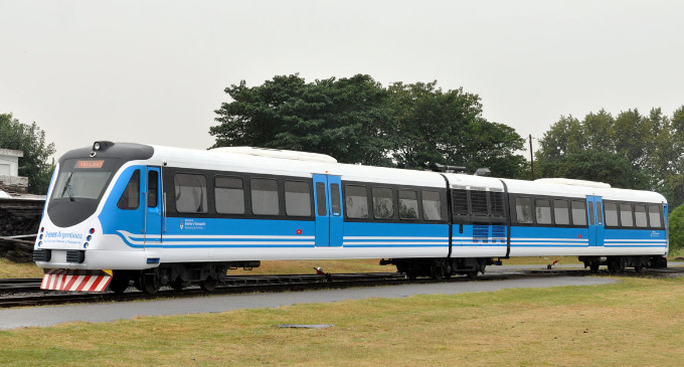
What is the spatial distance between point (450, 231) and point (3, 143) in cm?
6196

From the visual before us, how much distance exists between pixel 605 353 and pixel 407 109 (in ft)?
210

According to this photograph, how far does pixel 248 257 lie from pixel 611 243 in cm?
1888

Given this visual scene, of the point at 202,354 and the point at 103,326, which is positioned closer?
the point at 202,354

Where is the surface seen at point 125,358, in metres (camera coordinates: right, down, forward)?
(-2.64, 2.13, 10.28)

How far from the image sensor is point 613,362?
1048 cm

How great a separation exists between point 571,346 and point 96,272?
10.6 m

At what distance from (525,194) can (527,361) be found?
67.1 feet

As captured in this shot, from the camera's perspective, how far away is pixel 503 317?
52.5 ft

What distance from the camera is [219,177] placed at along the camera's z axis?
2011cm

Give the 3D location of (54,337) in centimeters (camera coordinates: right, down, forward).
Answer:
(-403, 216, 1185)

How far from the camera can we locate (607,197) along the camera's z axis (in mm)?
34281

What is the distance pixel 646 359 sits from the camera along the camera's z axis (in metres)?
10.8

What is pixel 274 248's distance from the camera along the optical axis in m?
21.3

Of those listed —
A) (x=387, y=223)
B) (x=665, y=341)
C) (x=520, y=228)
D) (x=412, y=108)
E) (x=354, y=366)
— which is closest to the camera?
(x=354, y=366)

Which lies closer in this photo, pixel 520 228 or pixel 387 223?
pixel 387 223

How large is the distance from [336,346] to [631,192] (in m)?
27.3

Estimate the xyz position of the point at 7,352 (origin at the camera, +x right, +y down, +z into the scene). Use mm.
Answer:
(-4133, 2088, 10438)

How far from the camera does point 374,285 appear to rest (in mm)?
24766

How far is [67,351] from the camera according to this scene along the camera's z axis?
10.7 meters

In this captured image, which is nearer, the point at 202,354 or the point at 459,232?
the point at 202,354

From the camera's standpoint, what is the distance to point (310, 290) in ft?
71.5

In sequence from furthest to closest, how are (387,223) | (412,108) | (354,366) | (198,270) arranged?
(412,108) > (387,223) > (198,270) > (354,366)
